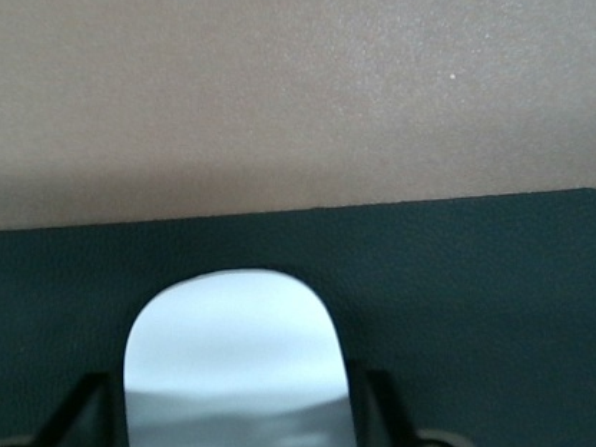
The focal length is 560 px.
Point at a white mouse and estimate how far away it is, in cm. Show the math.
Position in the image: (234, 363)
Edges: (126, 406), (349, 390)
Apparent span = √((349 − 126)² + (406 − 390)²) = 224 px
Actual span ≈ 5.9 cm
Depth = focal length × actual span ÷ apparent span = 560 × 5.9 ÷ 224 = 14.8 cm
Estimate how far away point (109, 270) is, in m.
0.154
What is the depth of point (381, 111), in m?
0.152
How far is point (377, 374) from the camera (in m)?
0.149
